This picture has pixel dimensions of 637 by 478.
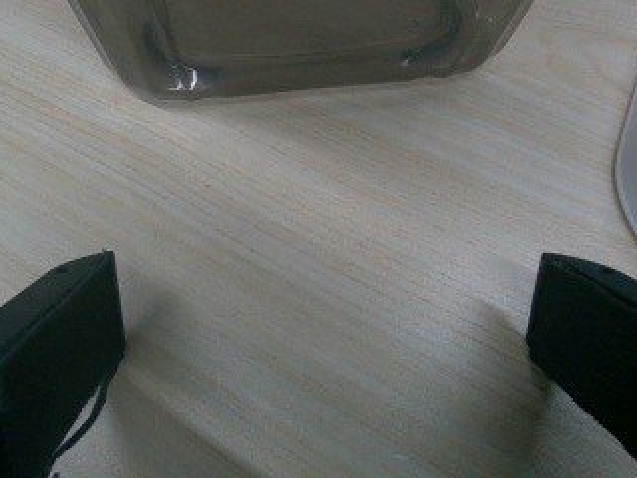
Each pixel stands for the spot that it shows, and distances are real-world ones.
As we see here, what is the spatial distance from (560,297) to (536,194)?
0.050 meters

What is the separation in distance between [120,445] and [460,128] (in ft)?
0.392

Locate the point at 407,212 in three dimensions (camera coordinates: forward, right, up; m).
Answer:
(0.116, 0.023, 0.007)

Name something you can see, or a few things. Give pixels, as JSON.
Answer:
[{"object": "clear plastic bin", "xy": [303, 40]}]

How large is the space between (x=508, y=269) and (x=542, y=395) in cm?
2.9

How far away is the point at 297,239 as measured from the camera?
0.361ft

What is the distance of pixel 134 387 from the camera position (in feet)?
0.299

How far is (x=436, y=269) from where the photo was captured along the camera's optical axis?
0.109 metres

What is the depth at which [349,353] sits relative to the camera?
0.098 meters

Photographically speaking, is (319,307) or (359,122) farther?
(359,122)

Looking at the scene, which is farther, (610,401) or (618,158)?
(618,158)

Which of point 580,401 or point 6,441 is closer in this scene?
point 6,441

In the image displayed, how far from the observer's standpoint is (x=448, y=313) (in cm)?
10.4

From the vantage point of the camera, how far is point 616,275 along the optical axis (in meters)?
0.075

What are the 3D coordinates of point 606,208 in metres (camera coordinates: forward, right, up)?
(0.120, 0.076, 0.008)

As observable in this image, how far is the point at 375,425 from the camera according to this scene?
91 mm

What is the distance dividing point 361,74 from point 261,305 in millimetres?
77

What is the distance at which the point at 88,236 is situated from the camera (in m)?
0.107
